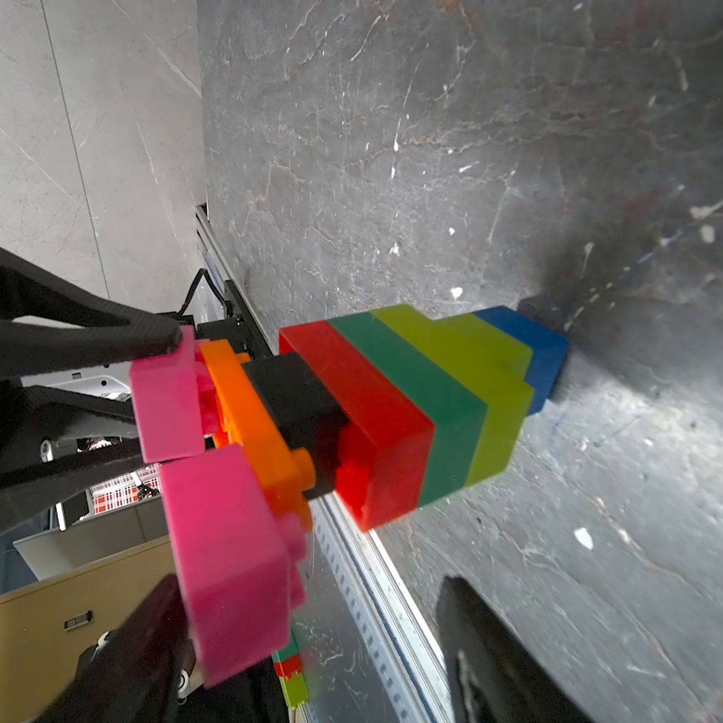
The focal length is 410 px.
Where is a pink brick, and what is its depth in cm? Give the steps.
Location: (238, 550)
Edge pixels: (177, 574), (306, 545)
Apparent size = √((306 - 177)² + (574 - 545)²) = 132 px
Physical size ≈ 2.9 cm
Distance from the camera = focal length · physical size / apparent size = 410 · 2.9 / 132 = 9.0 cm
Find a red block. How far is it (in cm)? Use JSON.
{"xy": [383, 500], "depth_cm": 12.7}
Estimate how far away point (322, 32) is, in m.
0.269
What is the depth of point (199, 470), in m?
0.106
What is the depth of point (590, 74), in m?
0.133
